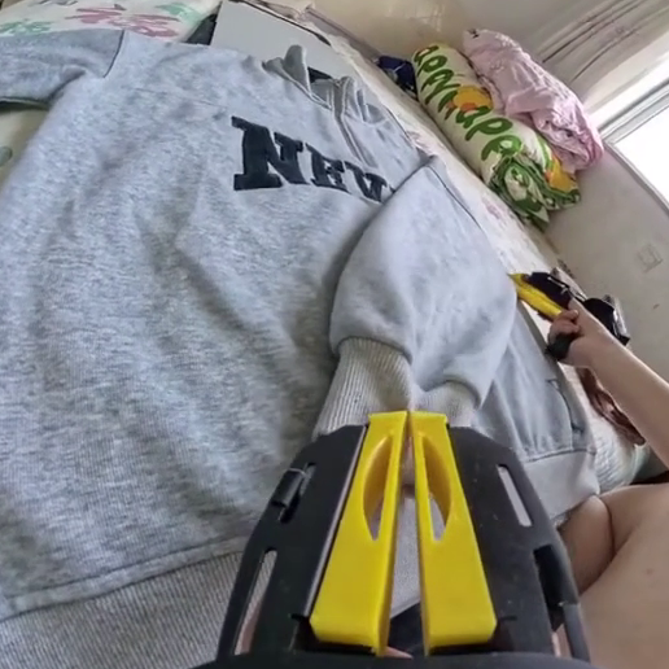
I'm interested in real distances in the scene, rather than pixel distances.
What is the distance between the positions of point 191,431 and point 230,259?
140mm

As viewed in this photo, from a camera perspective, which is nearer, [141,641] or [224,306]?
[141,641]

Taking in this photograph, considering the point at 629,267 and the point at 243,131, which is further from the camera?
the point at 629,267

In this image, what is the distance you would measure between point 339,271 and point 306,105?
0.444 m

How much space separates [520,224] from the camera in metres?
1.591

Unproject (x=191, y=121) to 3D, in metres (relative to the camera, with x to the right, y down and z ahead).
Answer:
(-0.163, -0.234, 0.361)

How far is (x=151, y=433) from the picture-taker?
171 mm

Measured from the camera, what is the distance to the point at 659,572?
0.209m

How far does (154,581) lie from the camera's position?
13.6cm

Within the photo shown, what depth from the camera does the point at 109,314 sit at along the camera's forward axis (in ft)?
0.659

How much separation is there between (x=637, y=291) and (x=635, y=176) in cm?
67.4

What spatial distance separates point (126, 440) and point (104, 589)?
0.233ft

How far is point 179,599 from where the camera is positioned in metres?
0.137

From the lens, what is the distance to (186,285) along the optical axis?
241 mm

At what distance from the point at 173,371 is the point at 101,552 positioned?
10.2 cm

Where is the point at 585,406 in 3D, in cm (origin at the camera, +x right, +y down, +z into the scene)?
(52.0, 13.3, 62.9)

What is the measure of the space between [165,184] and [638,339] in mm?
1989

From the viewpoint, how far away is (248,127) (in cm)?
41.5

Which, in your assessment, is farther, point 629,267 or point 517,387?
point 629,267

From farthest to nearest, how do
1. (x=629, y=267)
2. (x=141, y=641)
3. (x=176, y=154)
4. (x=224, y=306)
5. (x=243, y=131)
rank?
(x=629, y=267) > (x=243, y=131) > (x=176, y=154) > (x=224, y=306) > (x=141, y=641)

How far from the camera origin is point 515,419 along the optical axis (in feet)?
1.185

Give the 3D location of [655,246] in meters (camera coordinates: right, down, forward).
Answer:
(1.595, -0.553, 1.395)

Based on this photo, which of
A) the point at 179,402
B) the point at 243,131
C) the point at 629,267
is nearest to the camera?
the point at 179,402
